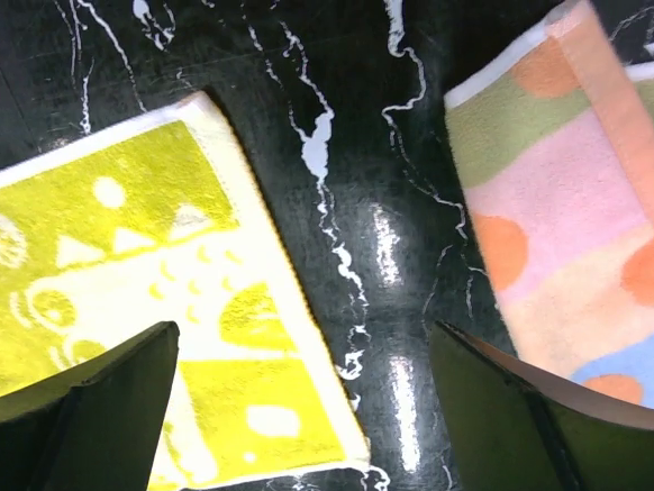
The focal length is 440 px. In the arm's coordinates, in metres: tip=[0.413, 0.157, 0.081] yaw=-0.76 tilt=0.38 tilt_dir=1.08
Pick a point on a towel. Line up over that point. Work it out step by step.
Towel: at (128, 229)
Where the gripper would land: (318, 245)
Gap right in the picture ≈ -0.092 m
Gap up in the picture ≈ 0.007 m
Picture right, in the arm's axes = (cos(yaw), sin(yaw)) = (cos(-0.76), sin(-0.76)) = (0.725, -0.689)
Picture up, in the arm's axes = (-sin(yaw), cos(yaw)) = (0.689, 0.725)
Move = gap right · picture right + gap up · picture up = -0.092 · (0.725, -0.689) + 0.007 · (0.689, 0.725) = (-0.062, 0.068) m
New position = tip + move = (0.413, 0.157) + (-0.062, 0.068) = (0.351, 0.225) m
Distance to move = √((-0.062)² + 0.068²) = 0.092 m
Lined up to begin with (within 0.02 m)? 0.092 ≥ 0.02, so no
